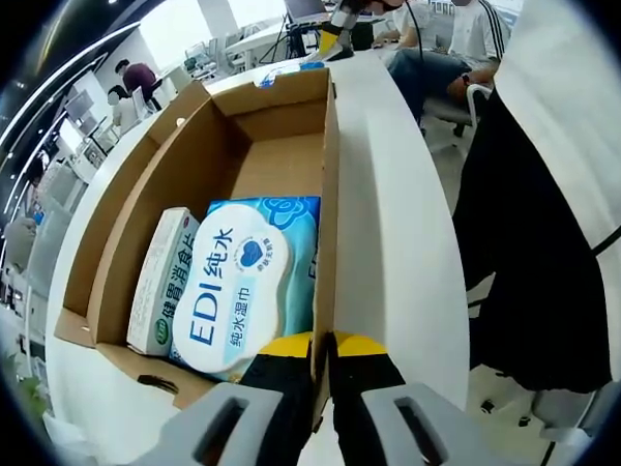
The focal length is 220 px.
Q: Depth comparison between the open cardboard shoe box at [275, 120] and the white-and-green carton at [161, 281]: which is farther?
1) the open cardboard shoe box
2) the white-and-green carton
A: 1)
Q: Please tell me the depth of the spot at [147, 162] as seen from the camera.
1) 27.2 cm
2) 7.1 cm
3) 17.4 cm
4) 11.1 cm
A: 1)
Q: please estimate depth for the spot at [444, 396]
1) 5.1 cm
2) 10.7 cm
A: 2)
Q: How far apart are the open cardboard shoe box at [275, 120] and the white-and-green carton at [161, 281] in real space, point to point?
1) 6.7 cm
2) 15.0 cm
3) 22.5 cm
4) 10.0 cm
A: 3)
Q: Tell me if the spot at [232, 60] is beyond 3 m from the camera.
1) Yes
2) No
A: 2)
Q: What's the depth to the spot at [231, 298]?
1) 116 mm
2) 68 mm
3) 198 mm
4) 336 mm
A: 1)
